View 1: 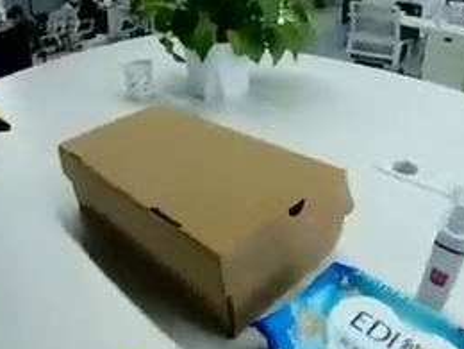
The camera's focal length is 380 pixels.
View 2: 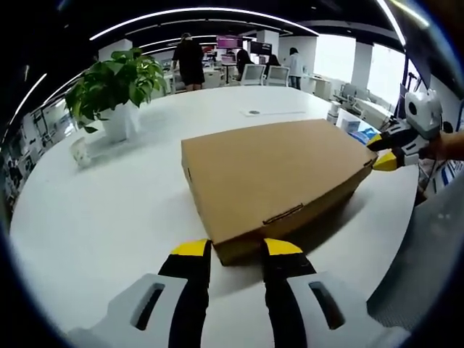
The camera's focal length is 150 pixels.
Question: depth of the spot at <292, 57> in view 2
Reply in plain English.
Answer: 268.6 centimeters from the camera.

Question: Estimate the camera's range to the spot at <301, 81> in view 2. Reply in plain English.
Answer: The spot at <301, 81> in view 2 sits about 321.5 centimeters away.

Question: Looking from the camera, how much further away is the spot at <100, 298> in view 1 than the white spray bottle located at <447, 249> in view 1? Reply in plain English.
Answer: Approximately 8.9 centimeters.

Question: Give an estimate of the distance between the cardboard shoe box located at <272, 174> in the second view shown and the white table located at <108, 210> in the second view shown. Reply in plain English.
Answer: They're about 29.1 centimeters apart.

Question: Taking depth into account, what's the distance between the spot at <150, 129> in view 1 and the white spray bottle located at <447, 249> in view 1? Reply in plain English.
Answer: About 32.7 centimeters apart.

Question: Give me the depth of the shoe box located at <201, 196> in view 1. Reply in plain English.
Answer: It's about 29.6 centimeters away.

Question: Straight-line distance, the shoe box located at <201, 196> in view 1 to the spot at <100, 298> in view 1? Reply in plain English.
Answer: Around 14.5 centimeters, point to point.

